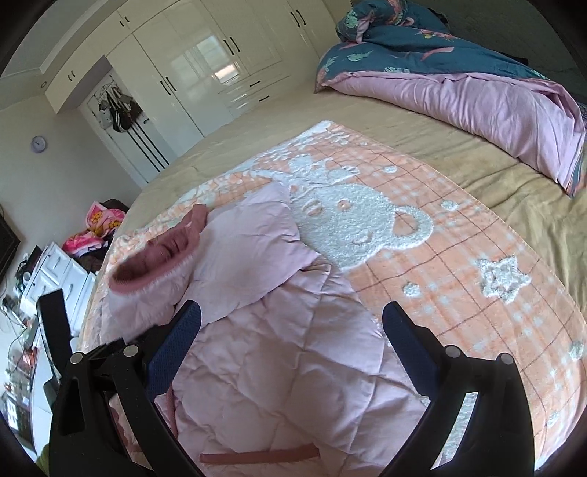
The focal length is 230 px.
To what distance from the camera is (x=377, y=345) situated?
0.163 metres

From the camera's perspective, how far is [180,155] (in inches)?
89.75

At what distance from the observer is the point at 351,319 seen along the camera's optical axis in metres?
0.187

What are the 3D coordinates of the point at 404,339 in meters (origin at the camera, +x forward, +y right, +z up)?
(0.080, 0.047, -0.041)

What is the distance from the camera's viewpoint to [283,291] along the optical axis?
24.9cm

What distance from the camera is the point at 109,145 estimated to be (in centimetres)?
223.6

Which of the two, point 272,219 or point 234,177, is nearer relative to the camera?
point 272,219

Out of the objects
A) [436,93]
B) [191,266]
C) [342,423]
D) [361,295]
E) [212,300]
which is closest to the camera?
[342,423]

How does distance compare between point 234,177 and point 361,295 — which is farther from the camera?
point 234,177

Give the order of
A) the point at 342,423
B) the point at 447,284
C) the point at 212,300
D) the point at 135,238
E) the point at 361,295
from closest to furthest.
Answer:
the point at 342,423 < the point at 447,284 < the point at 361,295 < the point at 212,300 < the point at 135,238

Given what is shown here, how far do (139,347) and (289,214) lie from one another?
27.3 cm

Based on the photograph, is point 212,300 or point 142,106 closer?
point 212,300

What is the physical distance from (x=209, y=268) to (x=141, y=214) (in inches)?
34.92

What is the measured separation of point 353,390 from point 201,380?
0.586 feet

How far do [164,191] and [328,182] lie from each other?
0.886 meters

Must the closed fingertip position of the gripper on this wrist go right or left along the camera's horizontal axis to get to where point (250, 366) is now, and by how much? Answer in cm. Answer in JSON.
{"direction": "left", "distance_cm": 4.5}

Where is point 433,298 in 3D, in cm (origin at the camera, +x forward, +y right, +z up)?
(18.9, 14.2, -5.8)

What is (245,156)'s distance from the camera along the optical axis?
0.705m

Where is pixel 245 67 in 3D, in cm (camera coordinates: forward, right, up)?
(183.6, -49.3, 184.2)

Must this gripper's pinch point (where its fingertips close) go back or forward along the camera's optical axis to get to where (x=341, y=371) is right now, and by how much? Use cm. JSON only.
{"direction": "forward", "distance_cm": 2.7}

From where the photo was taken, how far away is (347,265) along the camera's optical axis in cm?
26.8

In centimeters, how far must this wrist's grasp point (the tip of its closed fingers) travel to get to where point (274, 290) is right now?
13.1

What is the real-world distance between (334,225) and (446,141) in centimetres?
30.5

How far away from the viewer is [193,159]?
1.094 meters

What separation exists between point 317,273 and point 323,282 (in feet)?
0.049

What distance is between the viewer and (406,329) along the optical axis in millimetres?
79

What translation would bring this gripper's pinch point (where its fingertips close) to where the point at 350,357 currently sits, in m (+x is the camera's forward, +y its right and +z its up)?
(0.033, 0.047, -0.059)
